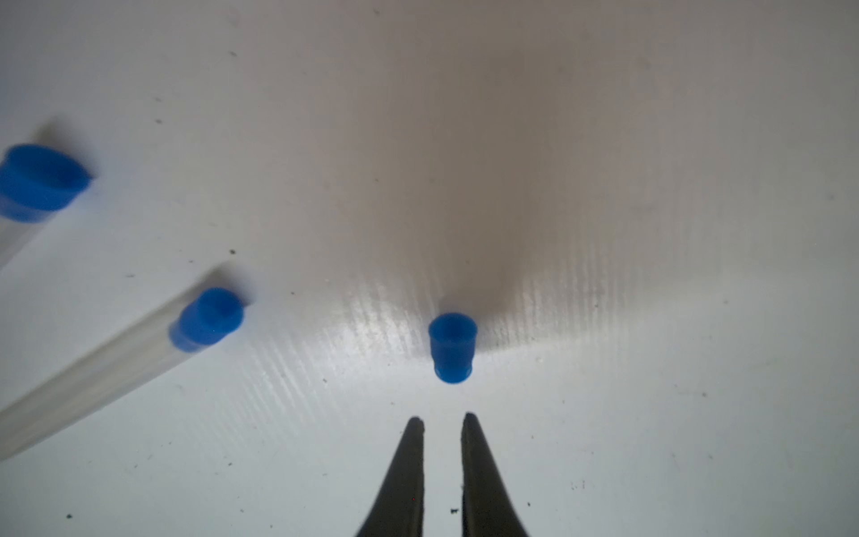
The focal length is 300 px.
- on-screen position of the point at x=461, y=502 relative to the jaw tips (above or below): below
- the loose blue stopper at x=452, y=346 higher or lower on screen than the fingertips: higher
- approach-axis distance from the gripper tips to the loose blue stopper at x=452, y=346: 2.2 cm
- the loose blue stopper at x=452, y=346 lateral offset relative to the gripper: right: 0.5 cm
